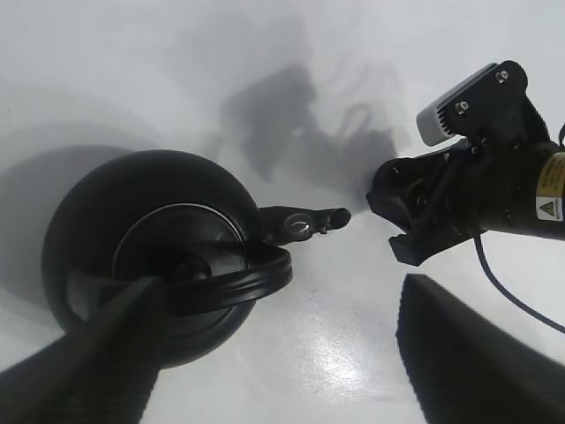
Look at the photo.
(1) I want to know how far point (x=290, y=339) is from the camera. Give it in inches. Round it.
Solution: About 14 inches
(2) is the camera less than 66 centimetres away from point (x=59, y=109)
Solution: Yes
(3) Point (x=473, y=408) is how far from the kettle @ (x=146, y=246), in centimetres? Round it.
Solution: About 18 centimetres
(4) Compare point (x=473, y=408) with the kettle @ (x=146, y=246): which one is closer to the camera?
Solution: Point (x=473, y=408)
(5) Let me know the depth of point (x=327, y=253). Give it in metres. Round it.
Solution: About 0.38 metres
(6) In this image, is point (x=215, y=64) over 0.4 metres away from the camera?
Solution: No
